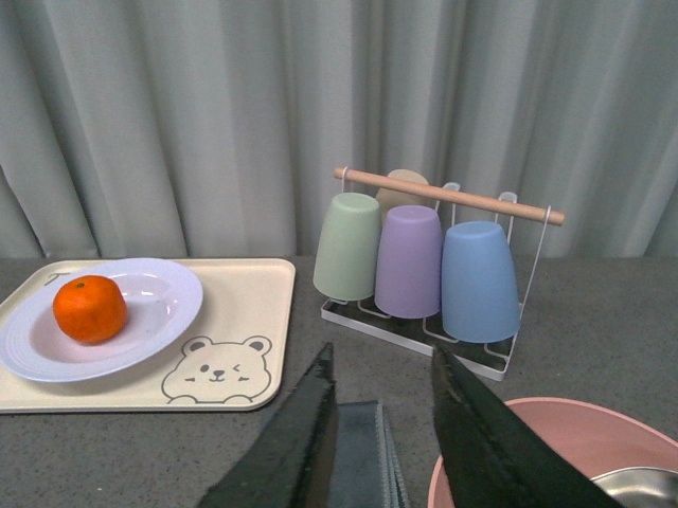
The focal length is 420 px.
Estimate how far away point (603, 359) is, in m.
0.487
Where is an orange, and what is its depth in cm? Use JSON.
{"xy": [88, 306], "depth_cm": 46.9}
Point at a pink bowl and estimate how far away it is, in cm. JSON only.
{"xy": [599, 439], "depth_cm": 30.6}
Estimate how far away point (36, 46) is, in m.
0.529
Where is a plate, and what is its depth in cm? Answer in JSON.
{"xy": [161, 291], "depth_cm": 58.1}
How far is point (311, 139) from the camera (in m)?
0.603
